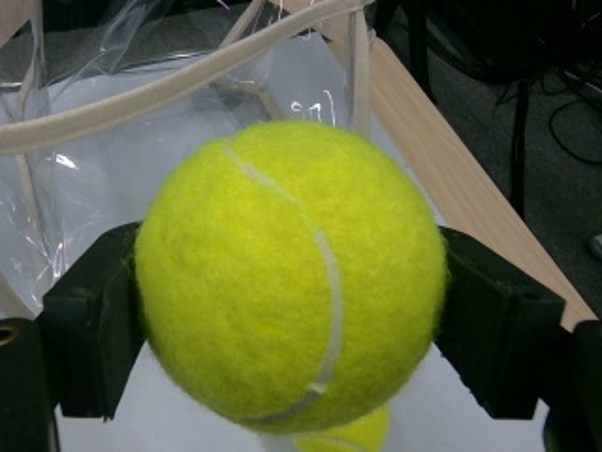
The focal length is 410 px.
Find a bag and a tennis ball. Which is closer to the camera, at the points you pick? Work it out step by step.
Bag: at (47, 121), depth ≈ 12.7 cm
Tennis ball: at (290, 268), depth ≈ 6.7 cm
Compare the depths: 6.7 < 12.7
Closer: tennis ball
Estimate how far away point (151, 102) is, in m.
0.148
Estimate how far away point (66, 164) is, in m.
0.368
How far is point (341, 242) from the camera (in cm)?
6.9
